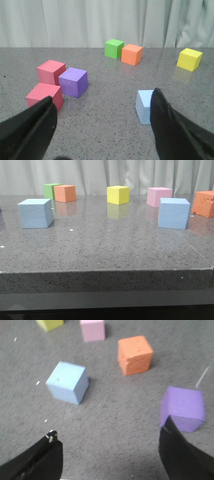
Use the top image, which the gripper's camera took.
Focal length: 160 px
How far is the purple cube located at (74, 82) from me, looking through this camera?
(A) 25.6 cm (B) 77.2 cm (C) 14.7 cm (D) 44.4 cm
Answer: (D) 44.4 cm
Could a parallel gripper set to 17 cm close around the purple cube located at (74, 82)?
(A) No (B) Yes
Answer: (B) Yes
